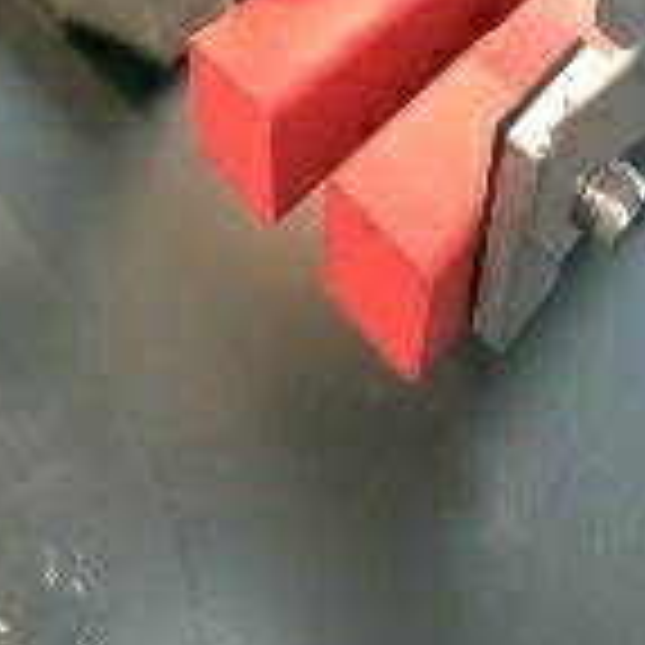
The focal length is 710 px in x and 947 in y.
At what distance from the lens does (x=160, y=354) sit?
185 mm

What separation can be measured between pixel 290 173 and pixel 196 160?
7.7 centimetres

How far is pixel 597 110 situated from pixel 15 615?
0.14 metres

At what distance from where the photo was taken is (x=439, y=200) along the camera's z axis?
0.12 metres

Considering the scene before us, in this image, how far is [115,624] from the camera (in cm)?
15.8

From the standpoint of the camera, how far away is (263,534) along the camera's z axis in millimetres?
165

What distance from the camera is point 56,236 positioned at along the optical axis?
0.20 meters

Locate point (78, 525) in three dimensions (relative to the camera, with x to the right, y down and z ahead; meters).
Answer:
(-0.057, 0.036, 0.167)

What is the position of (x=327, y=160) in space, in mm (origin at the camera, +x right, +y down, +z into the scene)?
(1, -26, 150)

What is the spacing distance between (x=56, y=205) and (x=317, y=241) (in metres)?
0.08

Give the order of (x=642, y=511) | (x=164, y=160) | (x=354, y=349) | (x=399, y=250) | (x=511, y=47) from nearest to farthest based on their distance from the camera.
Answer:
(x=399, y=250), (x=511, y=47), (x=642, y=511), (x=354, y=349), (x=164, y=160)

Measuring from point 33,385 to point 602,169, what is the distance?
0.468 ft

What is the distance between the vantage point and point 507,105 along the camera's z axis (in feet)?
0.44

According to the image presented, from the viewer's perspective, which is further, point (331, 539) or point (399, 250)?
point (331, 539)

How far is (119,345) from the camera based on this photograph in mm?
187

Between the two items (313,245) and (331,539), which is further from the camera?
(313,245)

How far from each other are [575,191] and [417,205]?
0.03 metres

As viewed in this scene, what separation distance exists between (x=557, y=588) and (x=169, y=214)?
0.13 meters

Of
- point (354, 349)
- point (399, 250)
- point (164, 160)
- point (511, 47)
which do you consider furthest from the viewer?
point (164, 160)

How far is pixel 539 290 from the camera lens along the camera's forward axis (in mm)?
130

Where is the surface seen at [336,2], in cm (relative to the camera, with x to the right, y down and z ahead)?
(0.3, -5.1, 14.8)

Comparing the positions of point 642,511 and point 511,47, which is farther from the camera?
point 642,511

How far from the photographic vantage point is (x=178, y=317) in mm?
190
